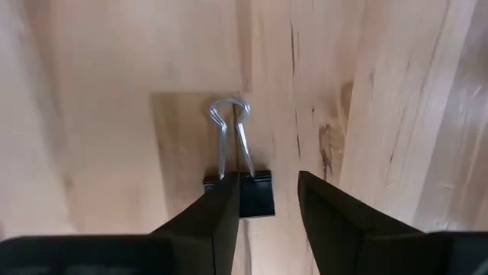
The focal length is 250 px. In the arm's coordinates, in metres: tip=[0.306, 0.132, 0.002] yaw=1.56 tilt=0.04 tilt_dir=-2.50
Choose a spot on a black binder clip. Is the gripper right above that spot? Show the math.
Black binder clip: pixel (256, 207)
Where the gripper would land: (272, 175)
Error right in the picture ≈ -0.007 m
Error up in the picture ≈ -0.015 m
Picture right, in the arm's axes = (cos(yaw), sin(yaw)) = (cos(1.56), sin(1.56)) = (0.011, 1.000)
Picture up, in the arm's axes = (-sin(yaw), cos(yaw)) = (-1.000, 0.011)
Move = error right × picture right + error up × picture up = -0.007 × (0.011, 1.000) + (-0.015) × (-1.000, 0.011) = (0.015, -0.007) m
Target = tip + move = (0.306, 0.132) + (0.015, -0.007) = (0.321, 0.125) m
Length of the move = √(0.015² + (-0.007)²) = 0.017 m
Lined up (within 0.02 m)? 0.017 < 0.02, so yes
